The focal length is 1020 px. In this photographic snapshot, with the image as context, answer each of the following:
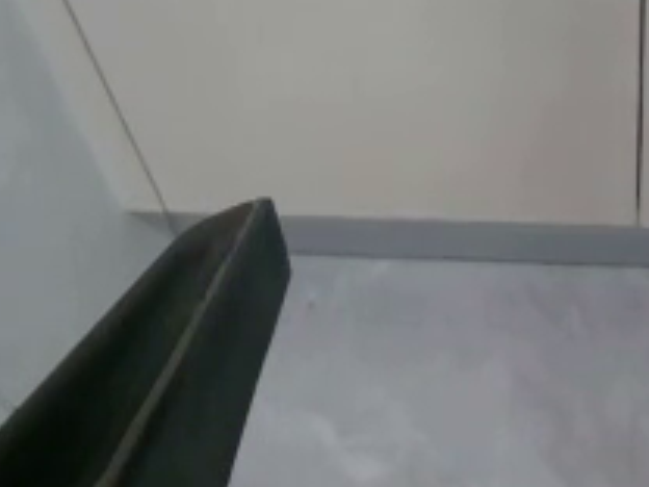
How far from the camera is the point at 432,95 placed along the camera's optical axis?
0.79 meters

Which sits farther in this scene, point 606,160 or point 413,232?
point 413,232

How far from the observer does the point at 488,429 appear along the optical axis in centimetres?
88.1

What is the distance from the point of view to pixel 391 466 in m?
0.88

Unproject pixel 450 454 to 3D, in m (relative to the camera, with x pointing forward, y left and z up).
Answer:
(0.873, -0.111, -0.182)

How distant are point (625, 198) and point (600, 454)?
0.728 ft

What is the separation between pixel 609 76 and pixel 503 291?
0.984 ft

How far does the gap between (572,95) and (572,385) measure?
11.04 inches

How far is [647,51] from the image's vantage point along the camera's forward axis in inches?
27.73

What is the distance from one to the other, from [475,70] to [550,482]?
1.145 feet

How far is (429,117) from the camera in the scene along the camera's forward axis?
31.64 inches

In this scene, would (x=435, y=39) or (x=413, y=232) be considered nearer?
(x=435, y=39)

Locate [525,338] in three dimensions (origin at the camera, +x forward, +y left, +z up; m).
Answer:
(0.933, -0.189, -0.089)

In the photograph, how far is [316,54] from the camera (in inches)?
30.79

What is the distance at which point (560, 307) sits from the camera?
0.95 m

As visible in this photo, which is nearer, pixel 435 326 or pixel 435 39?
pixel 435 39

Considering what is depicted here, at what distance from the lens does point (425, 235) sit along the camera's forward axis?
1.00 metres

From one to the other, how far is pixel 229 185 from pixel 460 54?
25.5cm

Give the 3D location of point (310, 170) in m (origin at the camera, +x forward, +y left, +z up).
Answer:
(0.881, 0.006, 0.062)

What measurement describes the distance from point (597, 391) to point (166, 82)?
442 millimetres

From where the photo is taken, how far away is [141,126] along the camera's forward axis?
2.900ft
